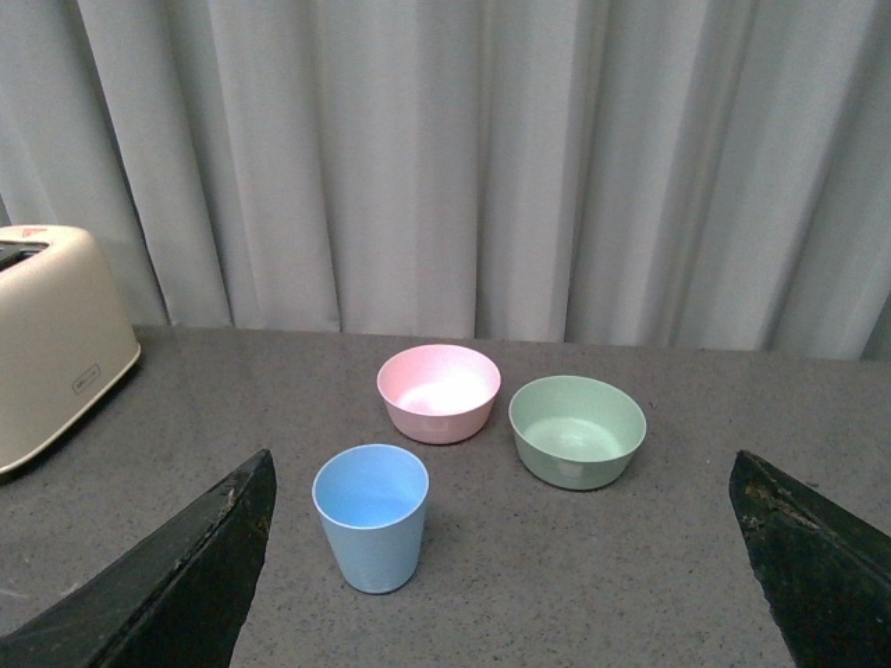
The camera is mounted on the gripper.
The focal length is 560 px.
sideways move needed to align with the outer cup at (369,490) in inches? Format: JSON Positive means right.
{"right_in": -2.6}

The outer cup at (369,490): how far in front of the fingers, along the direction the hand points in inches? Format: JSON
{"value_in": 8.8}

